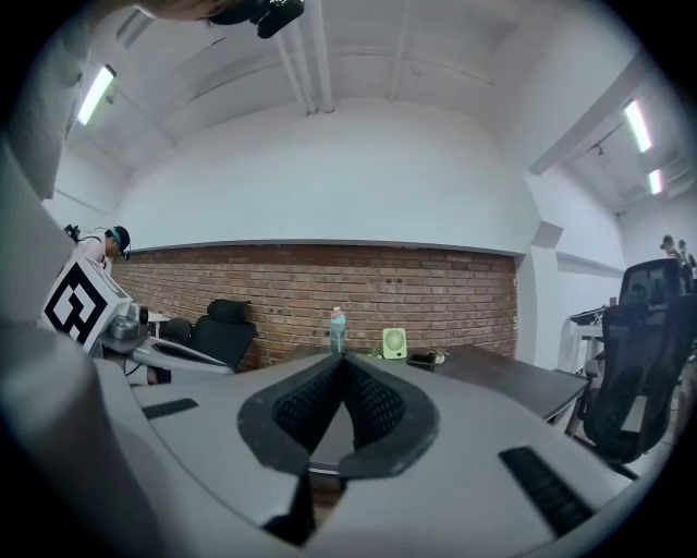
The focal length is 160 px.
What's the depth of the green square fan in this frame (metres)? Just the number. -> 0.859
